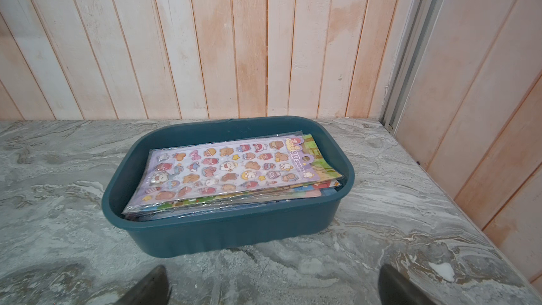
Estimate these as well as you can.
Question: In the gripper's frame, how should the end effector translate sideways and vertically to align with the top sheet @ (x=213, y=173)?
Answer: Left 7.4cm / down 4.1cm.

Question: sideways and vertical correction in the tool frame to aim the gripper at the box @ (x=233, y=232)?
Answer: Left 4.3cm / down 7.2cm.

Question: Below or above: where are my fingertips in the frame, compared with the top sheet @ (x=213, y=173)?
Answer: Below.

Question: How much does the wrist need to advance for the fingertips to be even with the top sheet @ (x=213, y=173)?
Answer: 15.3cm.

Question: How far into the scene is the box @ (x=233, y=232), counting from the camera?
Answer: 21.6cm.

